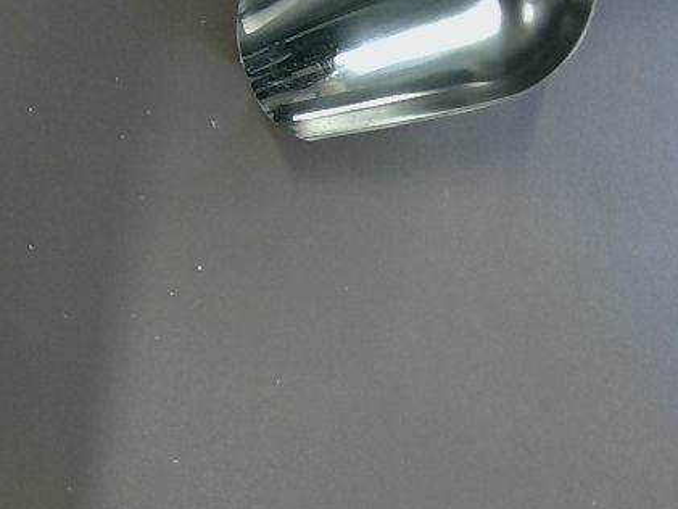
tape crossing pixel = Not in view.
metal scoop pixel = 422,2
